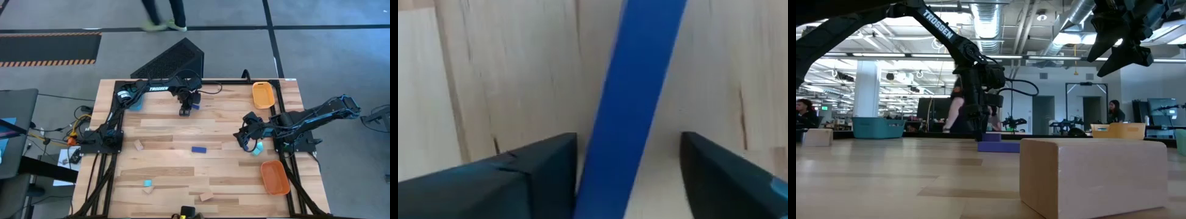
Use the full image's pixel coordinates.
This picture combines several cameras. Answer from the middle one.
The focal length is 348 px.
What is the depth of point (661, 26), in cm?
8.4
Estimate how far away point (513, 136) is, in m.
0.11
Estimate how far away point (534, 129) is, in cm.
11.2
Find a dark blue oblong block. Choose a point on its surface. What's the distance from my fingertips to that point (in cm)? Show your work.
Where the fingertips would meet: pixel (629, 149), depth ≈ 11.0 cm
Dark blue oblong block: pixel (633, 85), depth ≈ 8.6 cm
Forward = object depth - fingertip depth = 8.6 - 11.0 = -2.4 cm
Right of the fingertips ≈ -0.1 cm
Down from the fingertips ≈ -2.0 cm
Straight-line distance = √(forward² + right² + down²) = √((-2.4)² + (-0.1)² + (-2.0)²) = 3.1 cm
